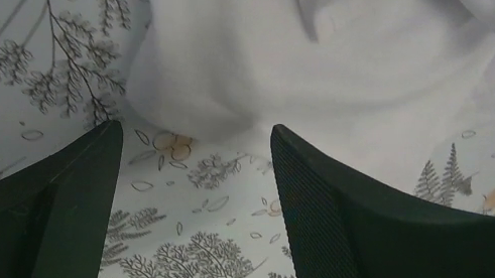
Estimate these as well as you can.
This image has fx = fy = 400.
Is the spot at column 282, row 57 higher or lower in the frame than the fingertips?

The spot at column 282, row 57 is higher in the frame.

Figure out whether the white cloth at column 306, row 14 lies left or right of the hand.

My answer: right.

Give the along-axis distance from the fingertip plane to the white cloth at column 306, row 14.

39 mm.

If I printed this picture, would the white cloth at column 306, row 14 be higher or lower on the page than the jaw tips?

In the picture, the white cloth at column 306, row 14 appears higher than the jaw tips.

